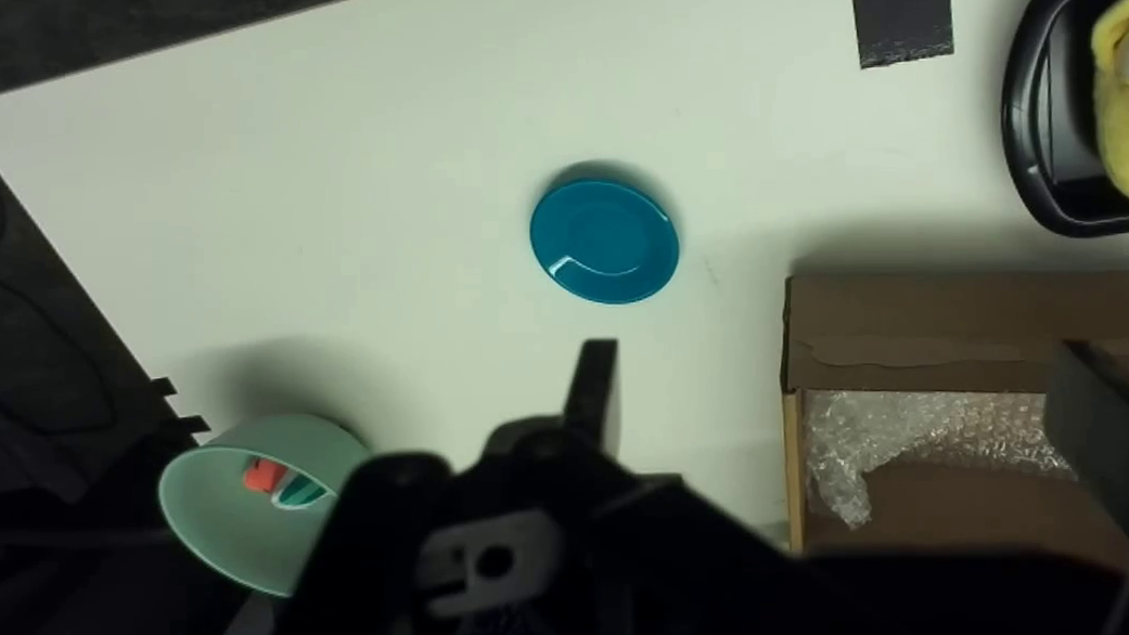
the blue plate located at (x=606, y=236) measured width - 10 cm.
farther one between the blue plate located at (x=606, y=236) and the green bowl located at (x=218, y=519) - The green bowl.
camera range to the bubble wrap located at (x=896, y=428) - 50 cm.
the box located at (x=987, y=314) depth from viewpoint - 46 cm.
